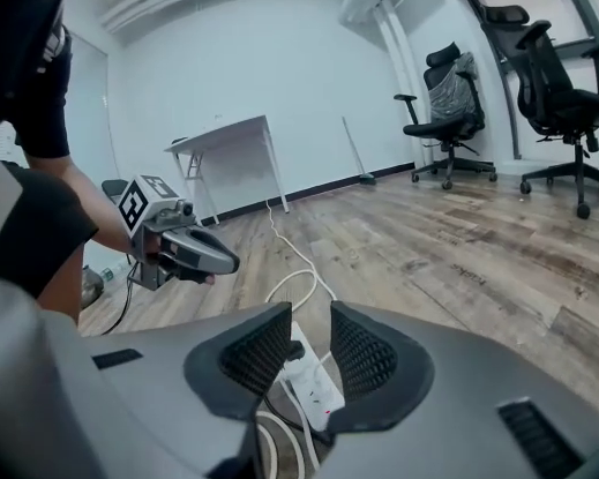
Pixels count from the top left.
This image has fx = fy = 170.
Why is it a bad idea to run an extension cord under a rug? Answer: The cord can overheat or get damaged unnoticed, which could start a fire.
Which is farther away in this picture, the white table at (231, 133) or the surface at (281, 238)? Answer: The white table at (231, 133)
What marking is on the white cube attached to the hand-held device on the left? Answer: It has black-and-white square marker patterns on its faces.
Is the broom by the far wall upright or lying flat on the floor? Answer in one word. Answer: Upright
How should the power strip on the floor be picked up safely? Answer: Grip its plastic body, not the cords.
